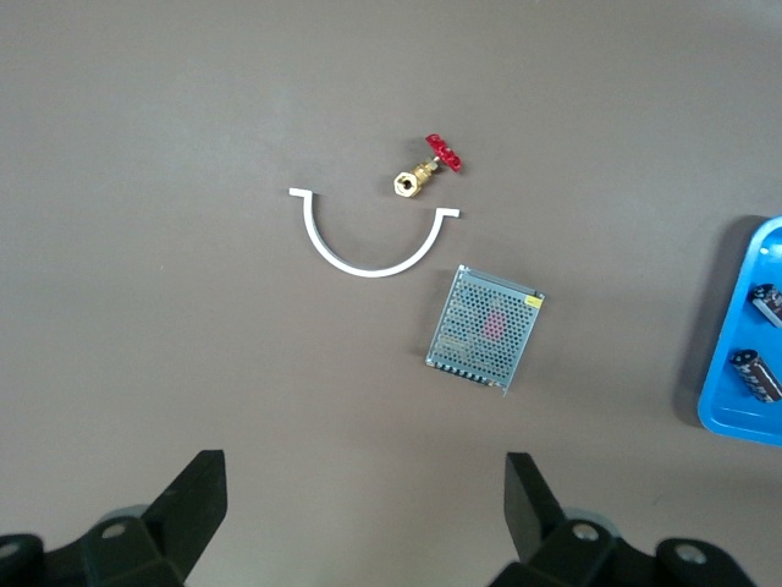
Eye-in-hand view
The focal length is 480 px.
Input: What horizontal-and-vertical displacement aligns the gripper with the valve?
A. right: 3 cm, down: 16 cm
B. left: 3 cm, down: 16 cm
C. left: 3 cm, up: 16 cm
D. right: 3 cm, up: 16 cm
Output: D.
Input: Going 80 cm along the direction the fingers point: short of the valve still?
A. Yes
B. No
Output: B.
